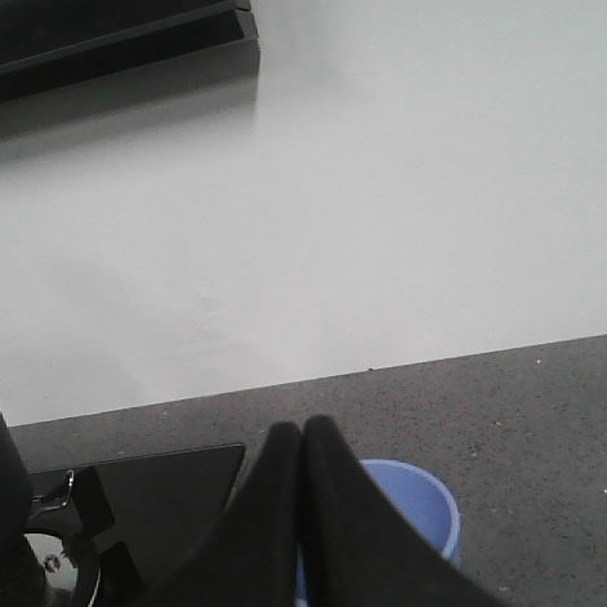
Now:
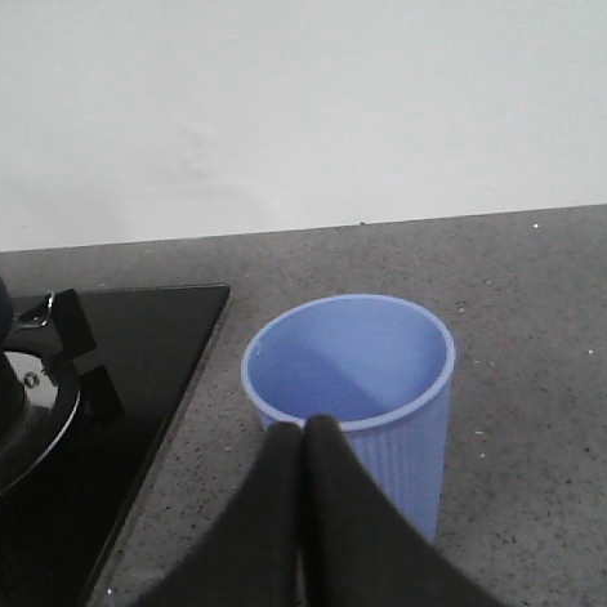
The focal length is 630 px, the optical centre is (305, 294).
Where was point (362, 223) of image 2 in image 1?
[370, 369]
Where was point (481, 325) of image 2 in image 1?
[494, 469]
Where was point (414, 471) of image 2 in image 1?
out of view
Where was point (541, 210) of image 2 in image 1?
[542, 345]
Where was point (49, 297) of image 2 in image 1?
[69, 476]
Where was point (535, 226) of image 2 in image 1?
[538, 361]
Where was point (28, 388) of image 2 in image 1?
[49, 573]
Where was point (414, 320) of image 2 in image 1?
[417, 482]
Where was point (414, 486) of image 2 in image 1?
out of view
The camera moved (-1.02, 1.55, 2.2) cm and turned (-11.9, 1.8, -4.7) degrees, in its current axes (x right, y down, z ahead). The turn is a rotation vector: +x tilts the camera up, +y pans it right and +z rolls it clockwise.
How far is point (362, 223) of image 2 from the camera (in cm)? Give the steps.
In image 1: (370, 369)
Lens distortion: small
Without the rotation = (370, 369) rotated by (11.9, -1.8, 4.7) degrees = (349, 242)
Shift in y = 242 - 223 = 19 px
Pixels from centre = 242 - 294 = -52 px
Depth = (focal length * move down - pixels from centre * move ahead) / shift = (630 * 1.55 - (-52) * 2.2) / 19 = (976.5 - (-114.4)) / 19 = 1090.9 / 19 = 57.4 cm
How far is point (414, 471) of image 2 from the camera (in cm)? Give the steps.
In image 1: out of view, so can't triangulate
Estimated depth: about 23.1 cm
